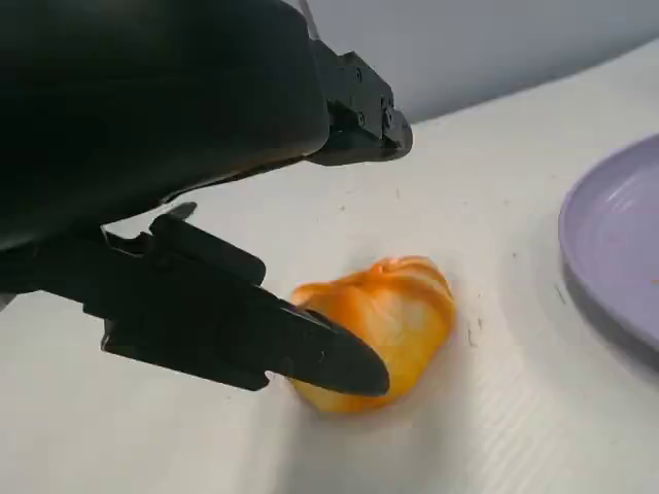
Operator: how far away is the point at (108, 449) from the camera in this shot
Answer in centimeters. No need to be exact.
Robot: 27cm.
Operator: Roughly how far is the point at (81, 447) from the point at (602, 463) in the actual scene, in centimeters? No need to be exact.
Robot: 31cm.
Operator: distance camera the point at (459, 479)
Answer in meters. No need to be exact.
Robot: 0.18m.
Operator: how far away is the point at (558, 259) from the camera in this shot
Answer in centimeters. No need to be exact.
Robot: 26cm.
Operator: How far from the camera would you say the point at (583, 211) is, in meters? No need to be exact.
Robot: 0.27m.
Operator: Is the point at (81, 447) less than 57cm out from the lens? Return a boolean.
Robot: True
